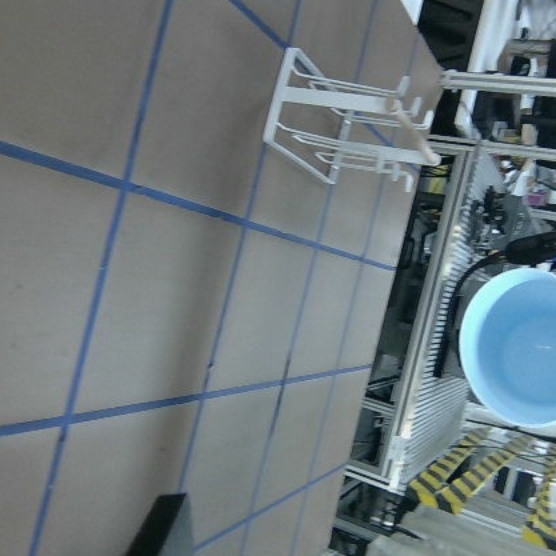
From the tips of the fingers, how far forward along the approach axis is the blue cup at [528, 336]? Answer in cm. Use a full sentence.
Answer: Counting only the direction the gripper points, the blue cup at [528, 336] is ahead of the jaw tips by 27.1 centimeters.
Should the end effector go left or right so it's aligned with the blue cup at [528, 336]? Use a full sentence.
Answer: To grasp the blue cup at [528, 336], the jaws have to slide right.
